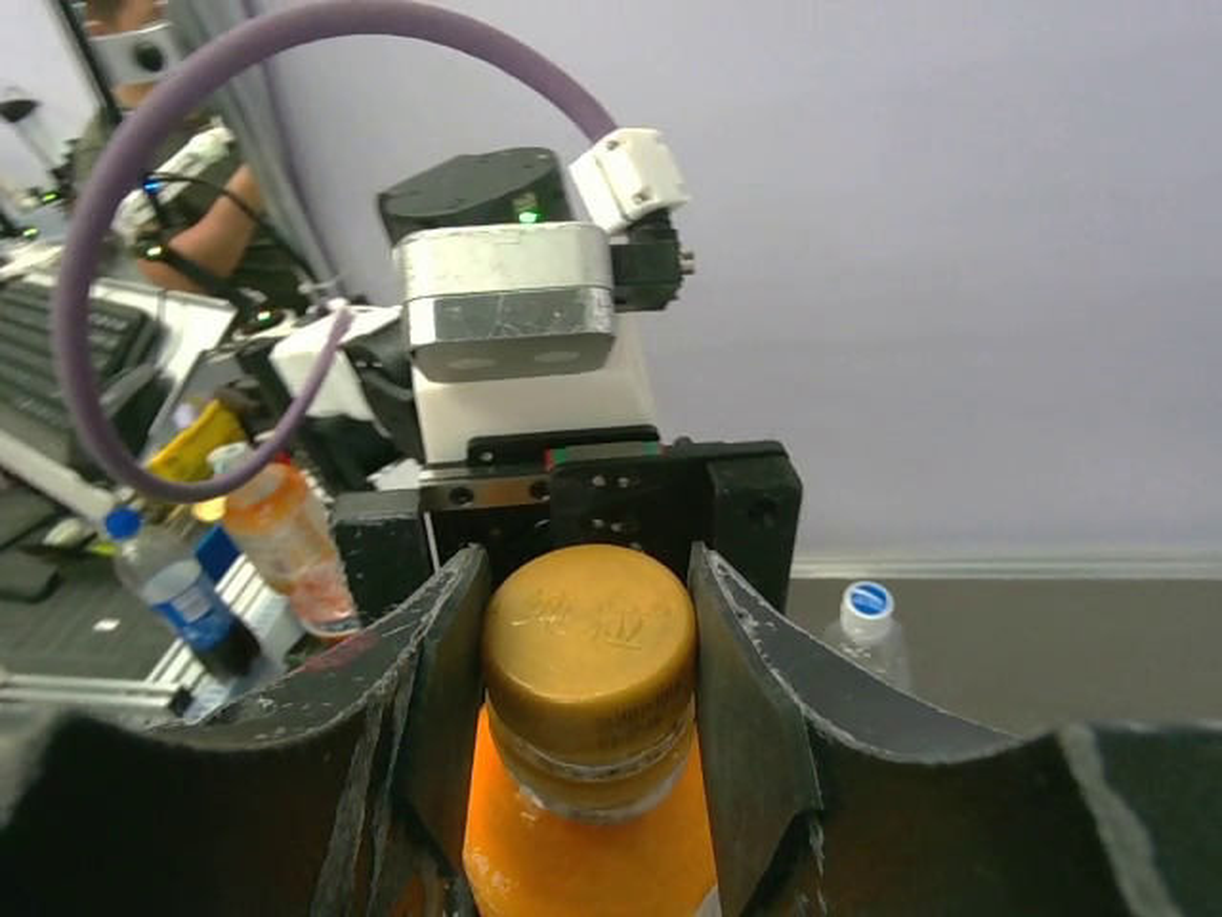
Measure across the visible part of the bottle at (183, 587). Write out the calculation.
Real size ≈ 5.6 cm
Endpoints: (159, 612), (201, 571)
Size in pixels = √((201 − 159)² + (612 − 571)²) = 59 px
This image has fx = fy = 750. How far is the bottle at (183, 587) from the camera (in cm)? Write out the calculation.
Depth = focal length × real size / size in pixels = 750 × 5.6 / 59 = 71.2 cm
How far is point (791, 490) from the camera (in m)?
0.177
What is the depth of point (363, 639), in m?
0.097
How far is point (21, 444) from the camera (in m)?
0.656
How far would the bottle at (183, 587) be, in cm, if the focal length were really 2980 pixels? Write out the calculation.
Depth = focal length × real size / size in pixels = 2980 × 5.6 / 59 = 282.8 cm
